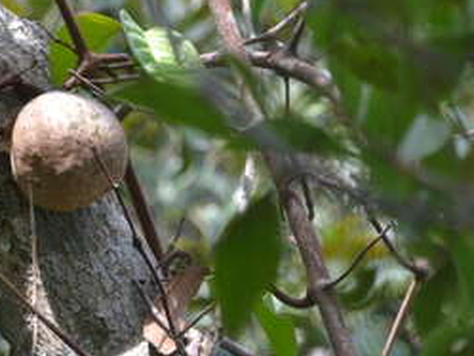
[request] Do you know how wide the round brown fruit at pixel (67, 151) is in cm? Format: JSON
[reply] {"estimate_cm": 7.9}
[request] Do you know how wide the sunlit leaf at pixel (246, 261) is in cm? Format: JSON
[reply] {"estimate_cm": 3.5}
[request] What's your best estimate of how long the sunlit leaf at pixel (246, 261) is in cm? Format: JSON
[reply] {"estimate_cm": 7.6}
[request] Depth reading at the sunlit leaf at pixel (246, 261) in cm? Format: JSON
[reply] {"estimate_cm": 105.1}
[request] In this picture, how far from the camera is the round brown fruit at pixel (67, 151) in cm? Format: JSON
[reply] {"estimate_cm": 131.0}
